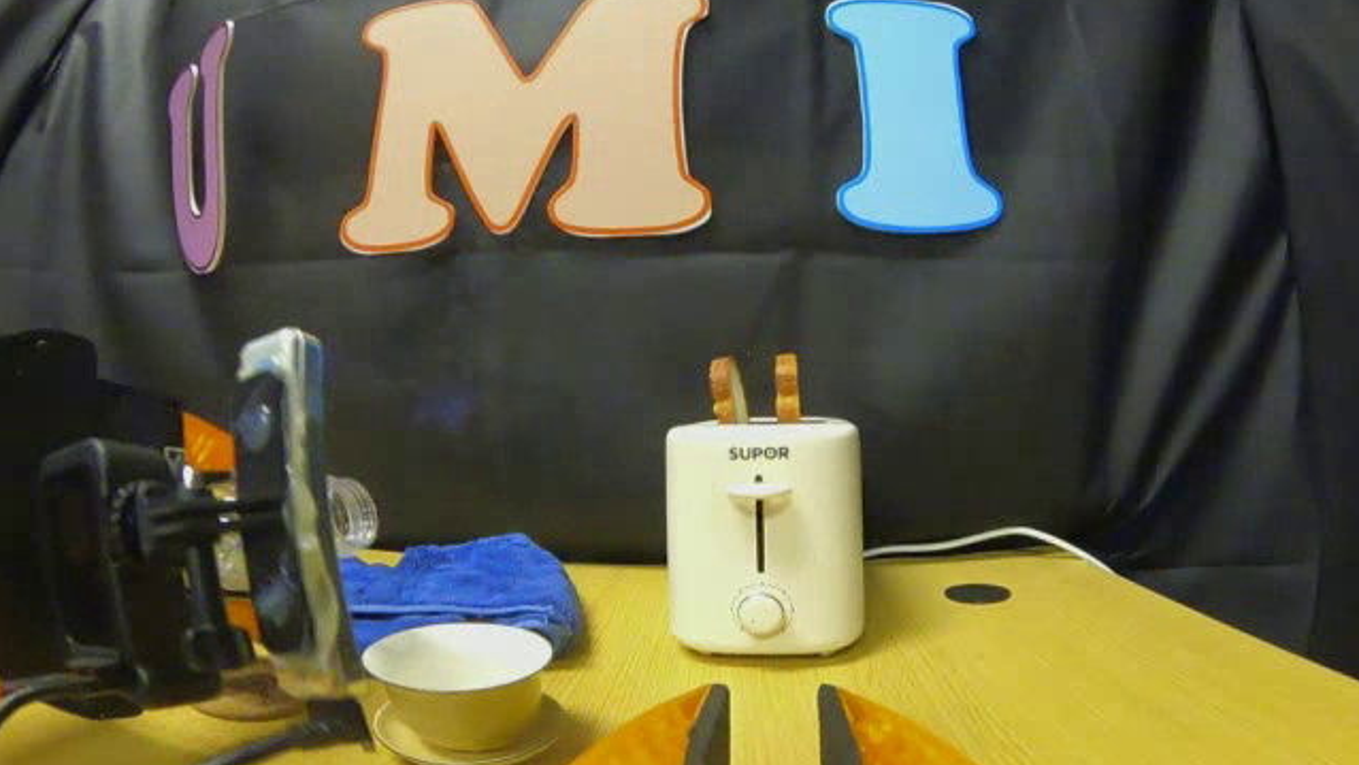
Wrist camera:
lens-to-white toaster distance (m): 0.412
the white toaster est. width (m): 0.126
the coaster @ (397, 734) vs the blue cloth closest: coaster
